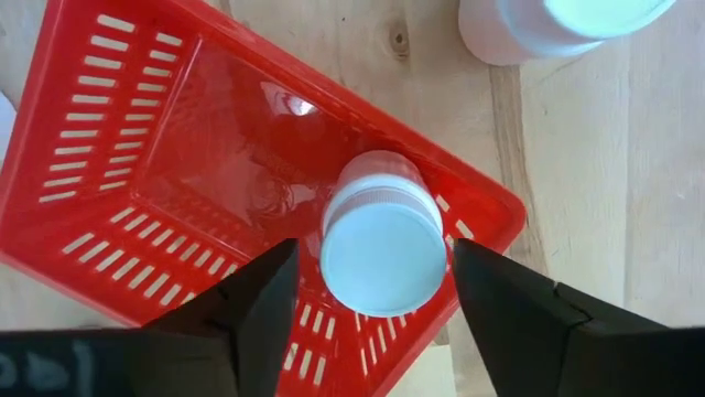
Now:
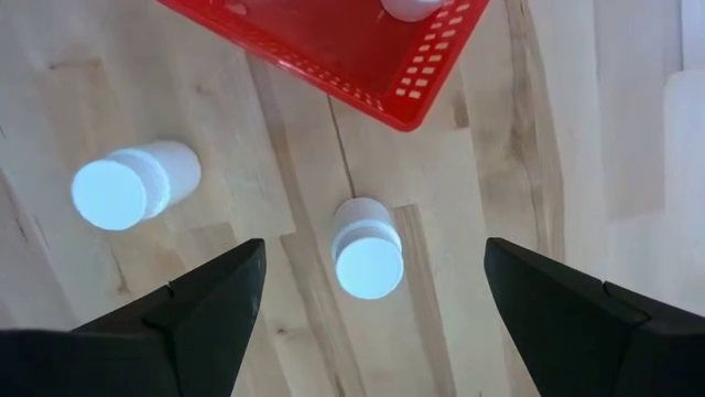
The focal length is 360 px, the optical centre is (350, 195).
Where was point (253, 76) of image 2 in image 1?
hidden
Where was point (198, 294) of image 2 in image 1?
on the gripper
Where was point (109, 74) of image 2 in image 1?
hidden
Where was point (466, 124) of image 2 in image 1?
[447, 342]
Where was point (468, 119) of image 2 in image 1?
[449, 338]
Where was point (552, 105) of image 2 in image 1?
hidden
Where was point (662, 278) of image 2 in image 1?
out of view
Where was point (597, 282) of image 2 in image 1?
on the gripper
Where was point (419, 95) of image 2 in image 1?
[366, 374]
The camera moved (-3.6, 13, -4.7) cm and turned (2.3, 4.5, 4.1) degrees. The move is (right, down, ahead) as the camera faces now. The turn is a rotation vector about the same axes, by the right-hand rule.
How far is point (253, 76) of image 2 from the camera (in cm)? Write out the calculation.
Match in image 1: hidden, so can't triangulate
Depth ≈ 22.7 cm
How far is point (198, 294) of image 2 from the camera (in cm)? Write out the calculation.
Match in image 1: it moves with the camera, so can't triangulate
Depth ≈ 6.9 cm
